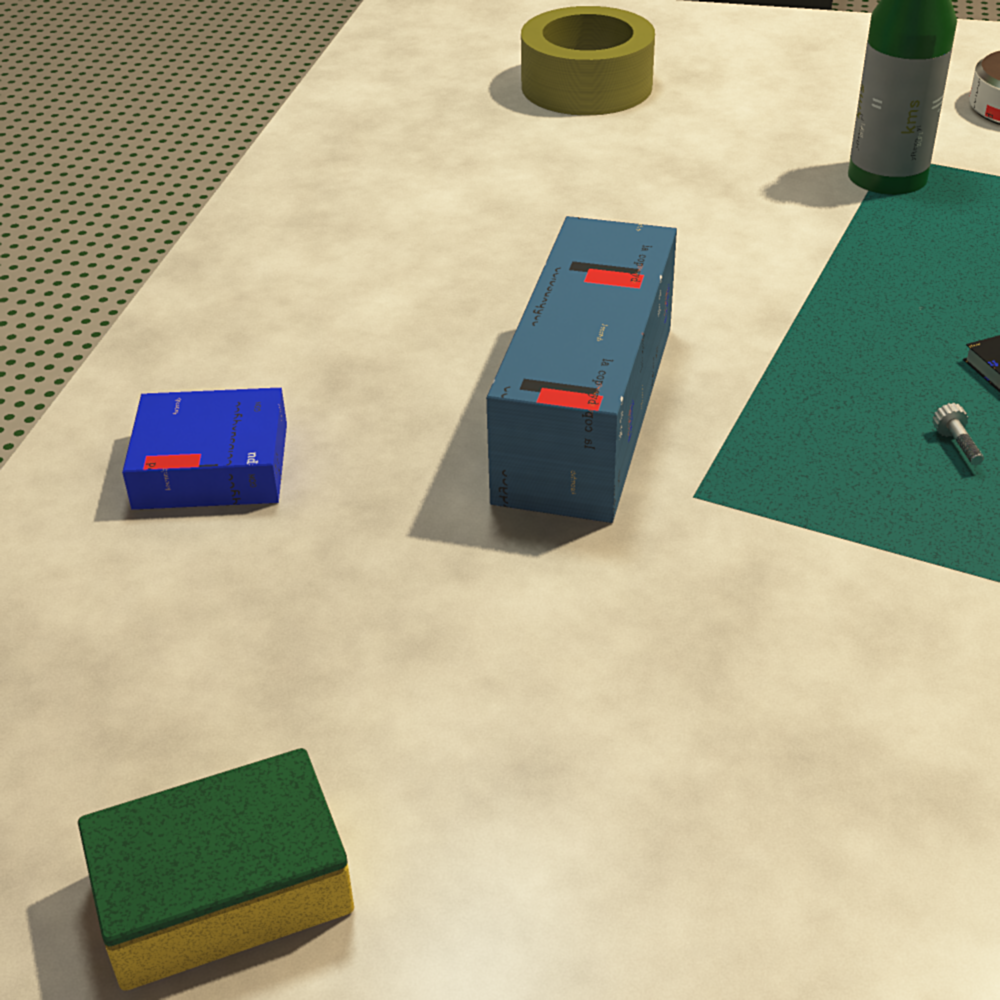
* **depth at the spot at column 116, row 755:** 688 mm
* **which nearer the sponge @ column 214, row 867 or the spot at column 729, row 743:** the sponge @ column 214, row 867
* **spatial distance the spot at column 183, row 786 to the sponge @ column 214, row 867:** 46 mm
* **farther from camera (the spot at column 183, row 786 vs the box @ column 581, row 370):** the box @ column 581, row 370
* **distance between the spot at column 116, row 755 and the box @ column 581, row 370:** 313 mm
* **3D distance between the spot at column 846, row 71 and the spot at column 341, row 578:** 734 mm
